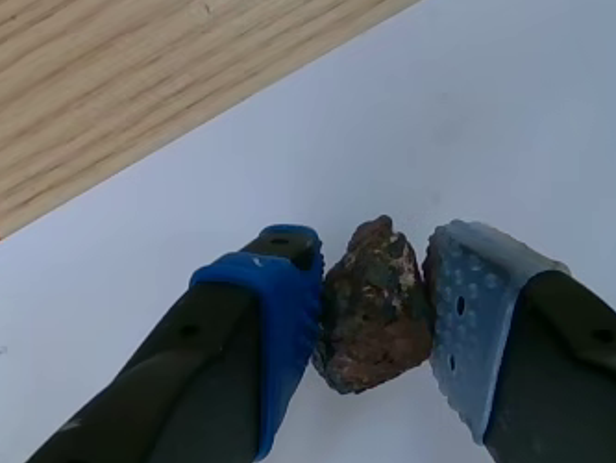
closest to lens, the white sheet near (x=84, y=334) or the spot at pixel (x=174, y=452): spot at pixel (x=174, y=452)
